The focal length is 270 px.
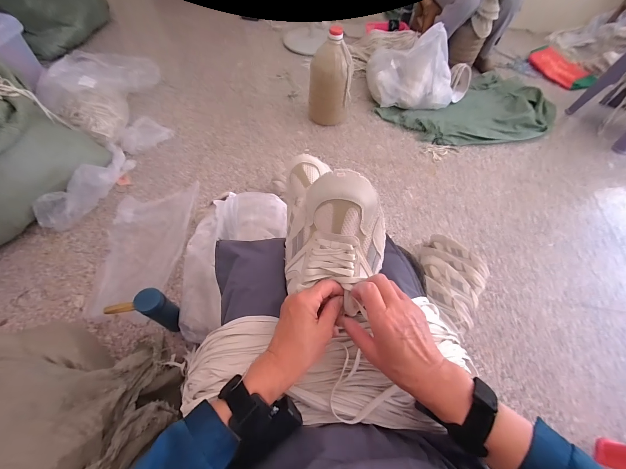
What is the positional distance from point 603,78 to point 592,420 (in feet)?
5.60

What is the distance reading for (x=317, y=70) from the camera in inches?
46.61

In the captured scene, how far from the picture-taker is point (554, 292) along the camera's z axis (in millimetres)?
947

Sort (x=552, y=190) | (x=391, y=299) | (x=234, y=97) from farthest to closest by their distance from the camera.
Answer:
(x=234, y=97) > (x=552, y=190) > (x=391, y=299)

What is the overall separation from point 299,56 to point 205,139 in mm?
879

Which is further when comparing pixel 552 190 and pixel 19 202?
pixel 552 190

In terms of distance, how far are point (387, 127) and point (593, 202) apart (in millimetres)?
964

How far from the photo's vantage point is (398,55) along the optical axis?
1423mm

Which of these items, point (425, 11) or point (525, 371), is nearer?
point (525, 371)

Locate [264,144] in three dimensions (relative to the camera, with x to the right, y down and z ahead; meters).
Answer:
(-0.224, -0.418, 1.241)

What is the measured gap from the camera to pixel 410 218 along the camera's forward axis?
1090mm

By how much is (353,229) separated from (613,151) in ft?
6.06

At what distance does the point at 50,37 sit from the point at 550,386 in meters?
2.54

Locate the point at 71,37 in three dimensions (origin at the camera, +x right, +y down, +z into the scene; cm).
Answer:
(-131.6, -107.8, 146.4)

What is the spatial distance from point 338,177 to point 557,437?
1.088ft

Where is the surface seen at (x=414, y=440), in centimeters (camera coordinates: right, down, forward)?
(12.0, 24.4, 31.7)

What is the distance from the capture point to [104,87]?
3.652 feet

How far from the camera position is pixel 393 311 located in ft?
0.96

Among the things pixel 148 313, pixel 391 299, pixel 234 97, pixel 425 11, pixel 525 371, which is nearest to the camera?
pixel 391 299

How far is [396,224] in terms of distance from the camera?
3.560 ft

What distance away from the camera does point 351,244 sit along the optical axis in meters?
0.34

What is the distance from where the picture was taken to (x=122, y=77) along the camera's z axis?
120.1 centimetres

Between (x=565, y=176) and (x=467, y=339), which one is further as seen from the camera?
(x=565, y=176)
